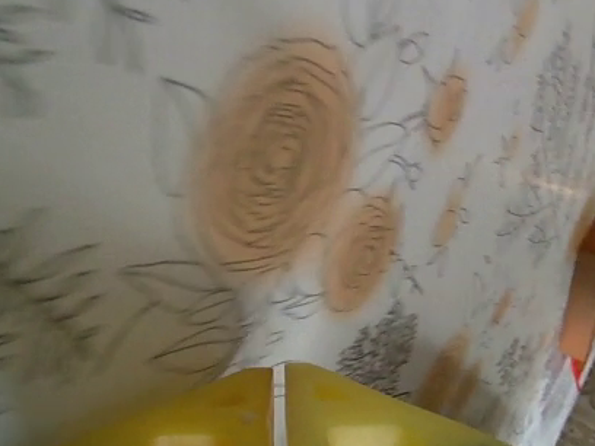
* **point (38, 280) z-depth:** 6.3cm
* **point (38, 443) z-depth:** 7.2cm
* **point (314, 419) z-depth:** 7.4cm
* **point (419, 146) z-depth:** 12.8cm
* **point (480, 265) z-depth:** 19.9cm
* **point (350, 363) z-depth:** 14.2cm
